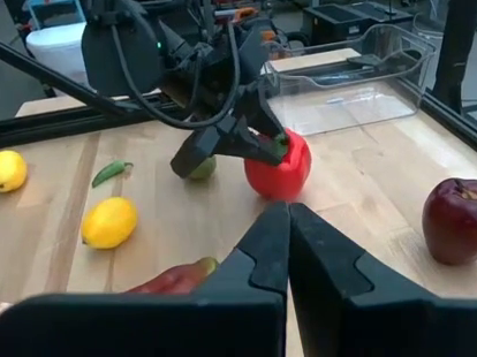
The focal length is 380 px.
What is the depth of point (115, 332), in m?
0.036
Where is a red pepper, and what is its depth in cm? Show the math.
Location: (274, 180)
Opposite edges: (255, 190), (309, 150)
Apparent size = sqrt((309 - 255)**2 + (190 - 150)**2) = 67 px
Actual size ~ 7.8 cm
Distance from the camera = focal length * actual size / apparent size = 380 * 7.8 / 67 = 44.2 cm
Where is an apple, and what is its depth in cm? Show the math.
Location: (467, 209)
Opposite edges: (465, 180), (465, 263)
Apparent size = 263 - 180 = 83 px
Actual size ~ 7.9 cm
Distance from the camera = focal length * actual size / apparent size = 380 * 7.9 / 83 = 36.2 cm
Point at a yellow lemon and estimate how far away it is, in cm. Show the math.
Location: (111, 219)
Opposite edges: (88, 244), (130, 202)
Apparent size = sqrt((130 - 88)**2 + (244 - 202)**2) = 59 px
Actual size ~ 6.2 cm
Distance from the camera = focal length * actual size / apparent size = 380 * 6.2 / 59 = 39.9 cm
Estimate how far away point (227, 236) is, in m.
0.427
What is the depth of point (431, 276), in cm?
36.2
